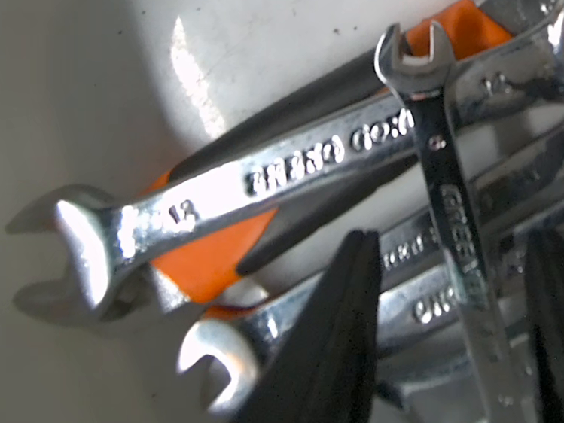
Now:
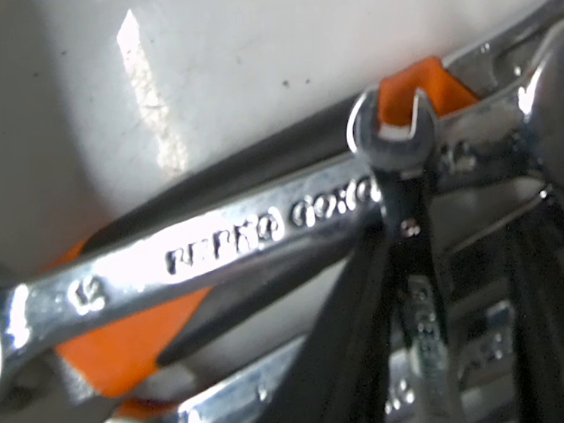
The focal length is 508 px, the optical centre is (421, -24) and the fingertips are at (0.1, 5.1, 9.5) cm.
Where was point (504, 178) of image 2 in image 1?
[536, 103]
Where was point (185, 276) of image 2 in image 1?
[262, 196]
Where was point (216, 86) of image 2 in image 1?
[275, 35]
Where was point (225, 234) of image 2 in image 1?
[295, 159]
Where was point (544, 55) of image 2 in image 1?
out of view
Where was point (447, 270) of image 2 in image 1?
[484, 188]
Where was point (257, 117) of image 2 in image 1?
[312, 61]
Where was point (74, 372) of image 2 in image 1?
[166, 282]
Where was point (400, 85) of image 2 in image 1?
[435, 23]
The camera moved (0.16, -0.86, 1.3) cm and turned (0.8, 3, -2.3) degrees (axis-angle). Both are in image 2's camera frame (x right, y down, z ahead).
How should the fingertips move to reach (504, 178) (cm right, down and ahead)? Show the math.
Same point in image 1: (536, 103)
Lens distortion: small
Without the rotation = (536, 103) rotated by (-0.8, -3, 2.3) degrees = (503, 113)
Shift in y = 113 - 178 = -65 px
Pixels from centre = 113 - (-24) = 137 px
Depth = (focal length * move down - pixels from centre * move ahead) / shift = (508 * (-0.86) - 137 * 1.3) / (-65) = (-436.88 - 178.1) / (-65) = -614.98 / (-65) = 9.5 cm
Right of the camera ~ 1.5 cm
Down from the camera ~ 3.5 cm
Offset = (right, down, depth) - fingertips = (1.5, 3.5, 9.5) - (0.1, 5.1, 9.5) = (1.4, -1.6, 0.0) cm
Is that point where the fingertips would close? maybe
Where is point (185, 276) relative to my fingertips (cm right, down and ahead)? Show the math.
Same point in image 1: (262, 196)
Lens distortion: small
Without the rotation = (262, 196) rotated by (-0.8, -3, 2.3) degrees = (222, 201)
Shift in y = 201 - 276 = -75 px
Pixels from centre = 201 - (-24) = 225 px
Depth = (focal length * move down - pixels from centre * move ahead) / shift = (508 * (-0.86) - 225 * 1.3) / (-75) = (-436.88 - 292.5) / (-75) = -729.38 / (-75) = 9.7 cm
Right of the camera ~ -4.5 cm
Down from the camera ~ 5.4 cm
Offset = (right, down, depth) - fingertips = (-4.5, 5.4, 9.7) - (0.1, 5.1, 9.5) = (-4.6, 0.3, 0.2) cm
Is that point where the fingertips would close? maybe
